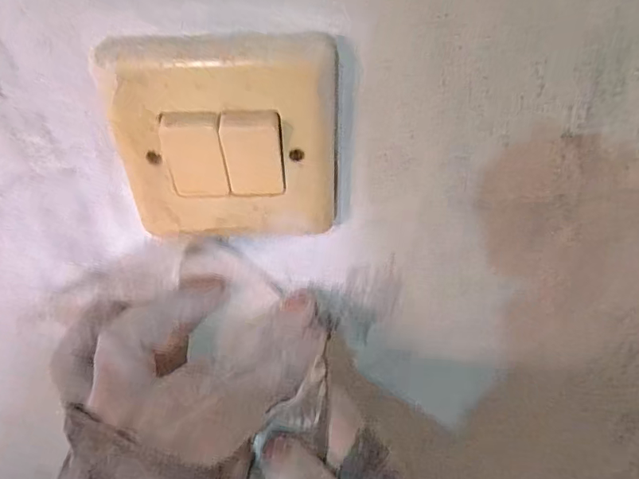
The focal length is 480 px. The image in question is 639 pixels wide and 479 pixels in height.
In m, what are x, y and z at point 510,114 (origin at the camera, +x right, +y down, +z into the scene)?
(0.071, -0.046, 0.177)

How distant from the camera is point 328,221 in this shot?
7.83 inches

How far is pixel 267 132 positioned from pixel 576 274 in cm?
16.3

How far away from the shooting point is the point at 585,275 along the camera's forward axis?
0.754 feet

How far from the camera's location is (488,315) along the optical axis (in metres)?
0.245

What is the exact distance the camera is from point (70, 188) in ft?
0.640

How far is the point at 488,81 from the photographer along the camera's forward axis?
16.9 cm

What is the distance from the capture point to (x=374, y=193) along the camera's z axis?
19.8cm

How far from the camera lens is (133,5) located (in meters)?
0.151

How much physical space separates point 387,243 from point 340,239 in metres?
0.021

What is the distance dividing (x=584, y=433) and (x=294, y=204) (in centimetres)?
27.1

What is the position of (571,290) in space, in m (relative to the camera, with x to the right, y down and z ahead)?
(0.125, 0.025, 0.237)

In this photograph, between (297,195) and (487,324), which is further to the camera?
(487,324)

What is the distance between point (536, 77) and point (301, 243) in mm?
112

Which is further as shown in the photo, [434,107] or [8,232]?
[8,232]

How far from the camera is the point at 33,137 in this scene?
0.181 metres

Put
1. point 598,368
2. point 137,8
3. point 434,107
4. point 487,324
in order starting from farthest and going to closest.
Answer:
point 598,368, point 487,324, point 434,107, point 137,8

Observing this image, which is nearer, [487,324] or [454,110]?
[454,110]

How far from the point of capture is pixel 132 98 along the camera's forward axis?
0.526 ft

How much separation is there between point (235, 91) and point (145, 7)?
3.7 centimetres

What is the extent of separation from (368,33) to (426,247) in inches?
3.85

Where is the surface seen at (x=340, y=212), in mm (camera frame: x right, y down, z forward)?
(9, -11, 203)

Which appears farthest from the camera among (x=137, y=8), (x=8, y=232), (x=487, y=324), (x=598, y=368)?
(x=598, y=368)
